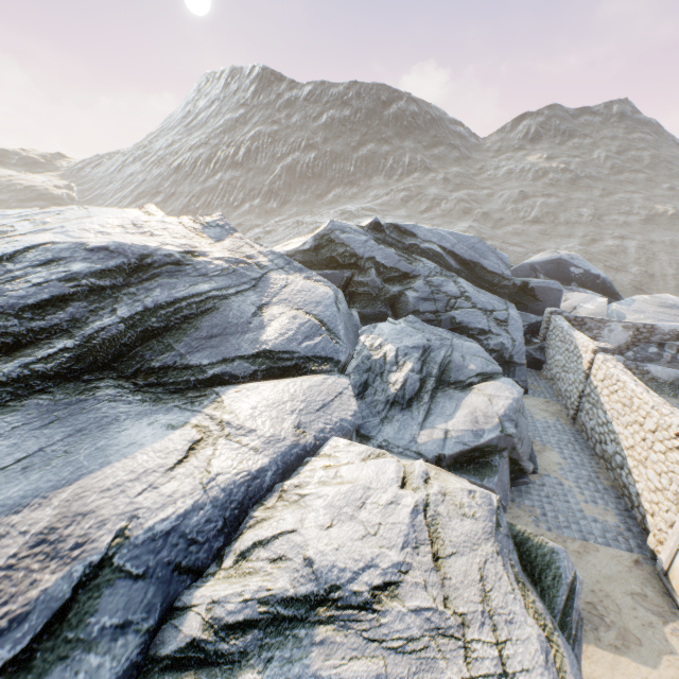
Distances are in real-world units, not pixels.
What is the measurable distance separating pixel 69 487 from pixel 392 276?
49.1ft

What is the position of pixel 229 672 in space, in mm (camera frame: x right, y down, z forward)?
(-1205, 3649, 3725)

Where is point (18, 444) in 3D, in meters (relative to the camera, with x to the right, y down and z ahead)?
(-5.63, 1.83, 5.96)

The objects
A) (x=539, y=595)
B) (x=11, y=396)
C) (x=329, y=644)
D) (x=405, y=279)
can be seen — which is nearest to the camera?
(x=329, y=644)

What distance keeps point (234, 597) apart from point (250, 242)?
1253 centimetres

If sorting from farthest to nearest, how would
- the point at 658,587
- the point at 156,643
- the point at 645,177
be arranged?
the point at 645,177 → the point at 658,587 → the point at 156,643

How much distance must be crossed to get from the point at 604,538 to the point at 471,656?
740cm

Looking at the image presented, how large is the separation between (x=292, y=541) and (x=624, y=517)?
31.4ft

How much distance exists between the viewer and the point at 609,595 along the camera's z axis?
23.3 feet

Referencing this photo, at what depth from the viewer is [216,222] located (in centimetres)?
1455

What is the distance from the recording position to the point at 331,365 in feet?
30.9

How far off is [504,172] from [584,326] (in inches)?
2973

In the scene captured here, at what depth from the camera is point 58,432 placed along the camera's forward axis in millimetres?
6285

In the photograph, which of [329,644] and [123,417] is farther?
[123,417]

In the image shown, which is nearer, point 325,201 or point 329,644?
point 329,644

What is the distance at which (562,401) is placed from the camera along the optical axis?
49.1ft

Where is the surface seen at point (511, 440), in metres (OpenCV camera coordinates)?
(4.75, 2.79, 9.36)

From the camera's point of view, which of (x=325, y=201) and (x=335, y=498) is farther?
(x=325, y=201)

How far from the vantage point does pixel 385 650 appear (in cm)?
360

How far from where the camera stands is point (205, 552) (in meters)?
4.84

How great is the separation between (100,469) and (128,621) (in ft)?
7.66

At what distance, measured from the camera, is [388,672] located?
3473 mm

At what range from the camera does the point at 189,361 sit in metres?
8.59
